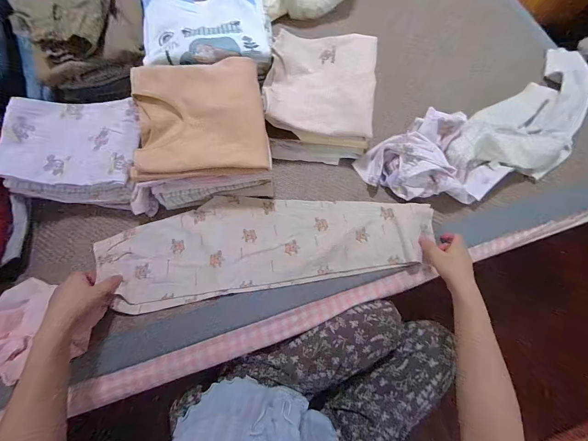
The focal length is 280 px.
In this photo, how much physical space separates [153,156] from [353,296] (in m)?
0.432

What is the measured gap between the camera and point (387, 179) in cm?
57.6

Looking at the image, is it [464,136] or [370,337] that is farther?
[464,136]

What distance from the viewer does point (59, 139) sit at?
1.732ft

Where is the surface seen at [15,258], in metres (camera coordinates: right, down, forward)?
(-0.534, 0.073, 0.528)

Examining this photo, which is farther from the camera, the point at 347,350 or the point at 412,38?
the point at 412,38

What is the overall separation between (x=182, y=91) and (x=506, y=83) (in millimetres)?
729

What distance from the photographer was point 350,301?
1.713 ft

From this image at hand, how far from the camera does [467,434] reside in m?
0.357

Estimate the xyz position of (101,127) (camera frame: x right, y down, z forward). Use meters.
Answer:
(-0.367, -0.178, 0.525)

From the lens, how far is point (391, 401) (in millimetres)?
496

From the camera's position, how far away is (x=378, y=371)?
0.531 m

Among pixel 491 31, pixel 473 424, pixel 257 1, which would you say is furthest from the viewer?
pixel 491 31

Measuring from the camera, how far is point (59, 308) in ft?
1.338

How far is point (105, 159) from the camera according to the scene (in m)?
0.500

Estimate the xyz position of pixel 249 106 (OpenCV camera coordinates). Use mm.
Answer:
(-83, -213, 516)

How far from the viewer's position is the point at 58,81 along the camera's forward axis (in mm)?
594

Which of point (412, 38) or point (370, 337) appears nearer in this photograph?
point (370, 337)

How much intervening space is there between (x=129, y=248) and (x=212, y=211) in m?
0.169

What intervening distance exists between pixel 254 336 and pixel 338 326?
0.507ft

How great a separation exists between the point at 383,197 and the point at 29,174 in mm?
677

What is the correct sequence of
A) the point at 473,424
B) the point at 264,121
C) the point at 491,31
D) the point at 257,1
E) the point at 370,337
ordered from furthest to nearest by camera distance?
the point at 491,31 → the point at 257,1 → the point at 264,121 → the point at 370,337 → the point at 473,424

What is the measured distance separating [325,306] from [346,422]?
218mm
